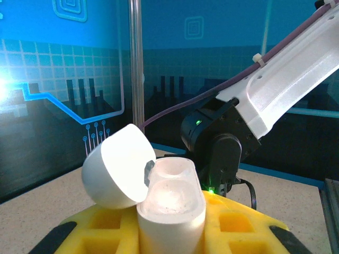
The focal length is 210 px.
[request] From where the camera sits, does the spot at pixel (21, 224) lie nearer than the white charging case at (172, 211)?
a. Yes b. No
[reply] b
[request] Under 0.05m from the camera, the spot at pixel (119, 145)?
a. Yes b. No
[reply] b
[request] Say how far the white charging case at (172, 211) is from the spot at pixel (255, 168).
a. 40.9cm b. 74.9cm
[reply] b
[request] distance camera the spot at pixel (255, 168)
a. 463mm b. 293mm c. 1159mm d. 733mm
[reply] d
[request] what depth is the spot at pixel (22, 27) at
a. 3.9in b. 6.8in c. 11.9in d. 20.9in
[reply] d
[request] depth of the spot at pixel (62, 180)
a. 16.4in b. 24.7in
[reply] b
